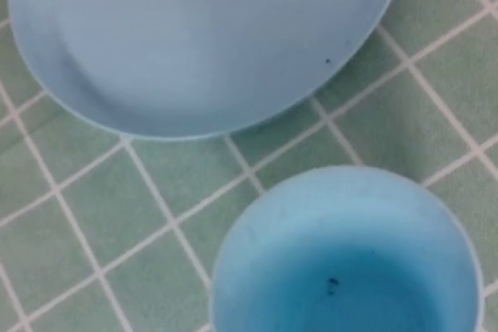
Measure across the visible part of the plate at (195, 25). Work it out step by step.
True size ~ 16.4 cm
Edges: (17, 46), (360, 46)
Size in pixels = 360 - 17 = 343 px
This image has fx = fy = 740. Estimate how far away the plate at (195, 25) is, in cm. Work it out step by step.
Depth = focal length * true size / size in pixels = 740 * 16.4 / 343 = 35.4 cm
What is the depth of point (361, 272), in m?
0.307
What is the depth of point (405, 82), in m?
0.326
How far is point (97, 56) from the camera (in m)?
0.367
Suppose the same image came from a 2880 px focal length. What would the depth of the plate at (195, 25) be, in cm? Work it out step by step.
Depth = focal length * true size / size in pixels = 2880 * 16.4 / 343 = 137.7 cm
